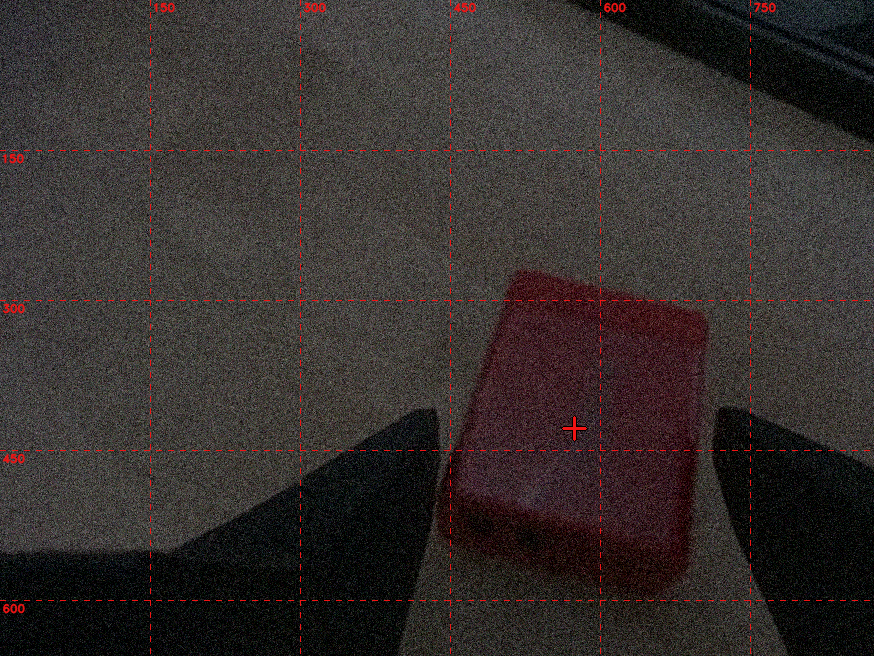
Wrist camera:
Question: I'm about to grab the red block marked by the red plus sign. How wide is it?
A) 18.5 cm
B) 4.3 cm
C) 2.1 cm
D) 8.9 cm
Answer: B

